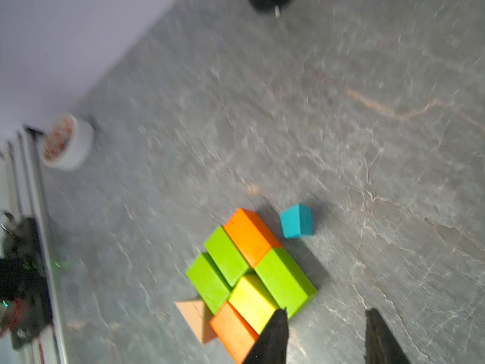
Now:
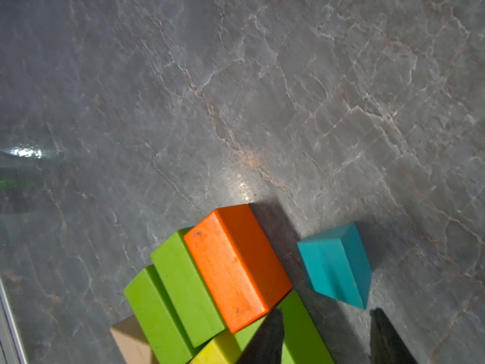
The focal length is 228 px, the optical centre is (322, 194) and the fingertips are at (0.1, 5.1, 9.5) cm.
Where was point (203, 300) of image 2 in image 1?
[235, 256]
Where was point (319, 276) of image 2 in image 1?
[292, 223]
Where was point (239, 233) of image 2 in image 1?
[252, 218]
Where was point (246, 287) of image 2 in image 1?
[258, 239]
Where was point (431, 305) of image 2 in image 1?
[351, 230]
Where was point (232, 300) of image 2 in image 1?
[251, 249]
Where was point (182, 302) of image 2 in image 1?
[223, 263]
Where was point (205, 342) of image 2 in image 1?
[238, 280]
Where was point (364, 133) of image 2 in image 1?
[307, 163]
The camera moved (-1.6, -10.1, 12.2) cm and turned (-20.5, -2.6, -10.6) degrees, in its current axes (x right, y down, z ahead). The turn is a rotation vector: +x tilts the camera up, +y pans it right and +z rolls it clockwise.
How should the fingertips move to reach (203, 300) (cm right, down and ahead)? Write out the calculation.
Same point in image 1: (235, 256)
Lens distortion: small
With the camera's turn undone = (235, 256) rotated by (20.5, 2.6, 10.6) degrees = (246, 158)
Disparity in y = 158 - 300 = -142 px
Pixels from centre = 158 - 194 = -36 px
Depth = (focal length · move down - pixels from centre · move ahead) / disparity = (228 · (-10.1) - (-36) · 12.2) / (-142) = (-2302.8 - (-439.2)) / (-142) = -1863.6 / (-142) = 13.1 cm
Right of the camera ≈ -6.9 cm
Down from the camera ≈ 5.7 cm
From the fingertips = (right, down, depth) - fingertips = (-6.9, 5.7, 13.1) - (0.1, 5.1, 9.5) = (-7.0, 0.6, 3.6) cm
Would the fingertips close on that exact spot? no
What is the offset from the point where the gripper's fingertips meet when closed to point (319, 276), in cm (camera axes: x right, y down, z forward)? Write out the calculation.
Same point in image 1: (292, 223)
Lens distortion: small
With the camera's turn undone = (292, 223) rotated by (20.5, 2.6, 10.6) degrees = (305, 136)
Disparity in y = 136 - 276 = -140 px
Pixels from centre = 136 - 194 = -58 px
Depth = (focal length · move down - pixels from centre · move ahead) / disparity = (228 · (-10.1) - (-58) · 12.2) / (-140) = (-2302.8 - (-707.6)) / (-140) = -1595.2 / (-140) = 11.4 cm
Right of the camera ≈ -0.2 cm
Down from the camera ≈ 3.9 cm
From the fingertips = (right, down, depth) - fingertips = (-0.2, 3.9, 11.4) - (0.1, 5.1, 9.5) = (-0.3, -1.2, 1.9) cm
Would the fingertips close on that exact spot? no
